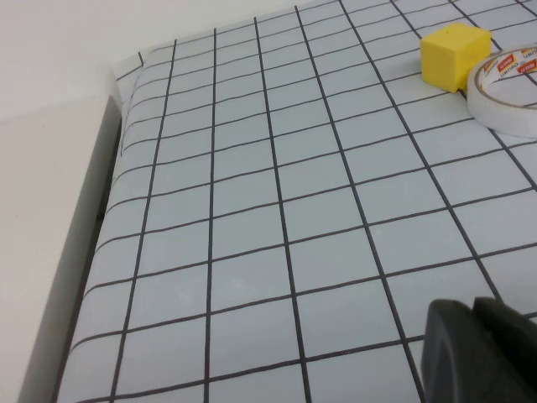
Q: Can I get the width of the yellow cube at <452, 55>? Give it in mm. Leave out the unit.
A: 42
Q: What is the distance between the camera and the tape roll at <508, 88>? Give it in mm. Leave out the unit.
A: 370
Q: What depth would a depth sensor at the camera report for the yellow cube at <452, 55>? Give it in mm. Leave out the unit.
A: 364
